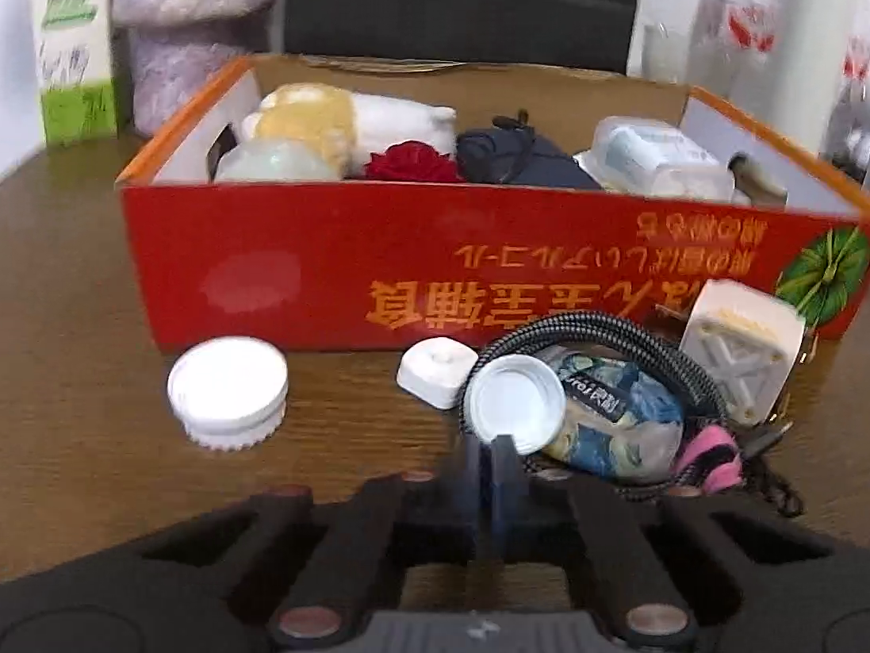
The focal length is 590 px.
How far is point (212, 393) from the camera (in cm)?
17.0
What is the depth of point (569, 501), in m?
0.095
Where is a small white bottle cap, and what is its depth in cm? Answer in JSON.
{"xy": [228, 389], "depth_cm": 17.2}
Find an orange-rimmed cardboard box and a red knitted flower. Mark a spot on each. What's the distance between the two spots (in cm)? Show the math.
Orange-rimmed cardboard box: pixel (356, 263), depth ≈ 19.3 cm
Red knitted flower: pixel (409, 163), depth ≈ 29.2 cm
Difference in the image plane ≈ 5.8 cm
Depth difference = 29.2 - 19.3 = 9.9 cm
Distance = √(difference in the image plane² + depth difference²) = √(5.8² + 9.9²) = 11.5 cm
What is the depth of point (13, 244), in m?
0.258
